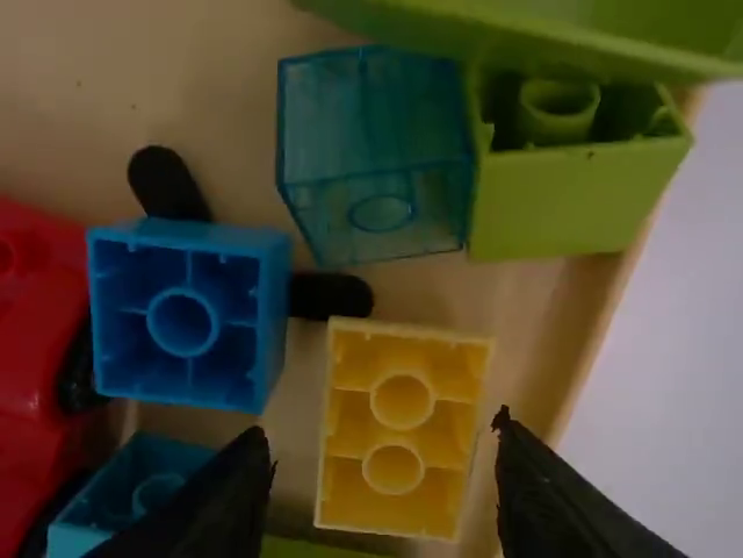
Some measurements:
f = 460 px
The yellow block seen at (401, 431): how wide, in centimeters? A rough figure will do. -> about 3 centimetres
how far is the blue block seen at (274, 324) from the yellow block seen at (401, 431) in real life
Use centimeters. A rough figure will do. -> about 3 centimetres
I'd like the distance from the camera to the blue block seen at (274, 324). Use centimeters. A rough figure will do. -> about 9 centimetres
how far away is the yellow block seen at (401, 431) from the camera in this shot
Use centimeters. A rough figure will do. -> about 9 centimetres
